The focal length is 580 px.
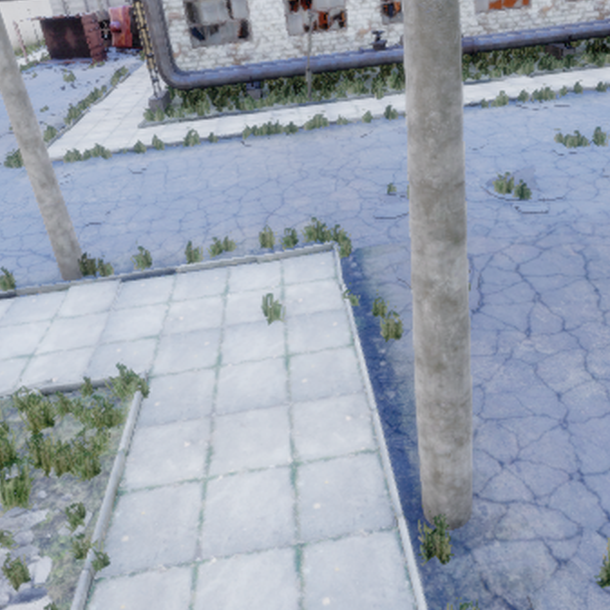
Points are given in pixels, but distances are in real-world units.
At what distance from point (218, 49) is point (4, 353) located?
20642 mm

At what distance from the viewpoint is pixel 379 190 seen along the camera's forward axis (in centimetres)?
1343

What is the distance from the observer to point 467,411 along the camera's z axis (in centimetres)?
535

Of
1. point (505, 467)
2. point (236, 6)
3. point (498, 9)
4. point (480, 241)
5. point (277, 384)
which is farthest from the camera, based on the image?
point (236, 6)

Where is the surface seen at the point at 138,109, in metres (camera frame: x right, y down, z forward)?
(-7.09, -8.43, 24.13)

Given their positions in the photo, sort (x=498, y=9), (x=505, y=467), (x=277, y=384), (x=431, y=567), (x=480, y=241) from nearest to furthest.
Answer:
(x=431, y=567) → (x=505, y=467) → (x=277, y=384) → (x=480, y=241) → (x=498, y=9)

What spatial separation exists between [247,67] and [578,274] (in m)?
18.2

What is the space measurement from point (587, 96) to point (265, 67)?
40.0ft

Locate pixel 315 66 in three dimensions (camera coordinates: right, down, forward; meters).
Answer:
(0.45, -9.79, 22.45)

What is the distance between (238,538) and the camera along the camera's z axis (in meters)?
6.33

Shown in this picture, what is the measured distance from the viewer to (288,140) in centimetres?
1777

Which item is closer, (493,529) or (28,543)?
(493,529)

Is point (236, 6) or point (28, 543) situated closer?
point (28, 543)

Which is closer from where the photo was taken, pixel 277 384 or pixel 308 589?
pixel 308 589

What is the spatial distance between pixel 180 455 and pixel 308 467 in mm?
1601

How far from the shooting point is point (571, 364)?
25.3ft

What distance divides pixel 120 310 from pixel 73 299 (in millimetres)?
1101

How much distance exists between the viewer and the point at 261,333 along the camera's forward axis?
363 inches

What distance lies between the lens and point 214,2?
40.7 meters

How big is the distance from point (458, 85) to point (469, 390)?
272cm

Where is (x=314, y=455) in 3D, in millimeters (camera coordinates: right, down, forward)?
(125, 1686, 7077)

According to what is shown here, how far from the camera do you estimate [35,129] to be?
10.1m

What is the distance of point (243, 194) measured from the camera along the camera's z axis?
14.3m
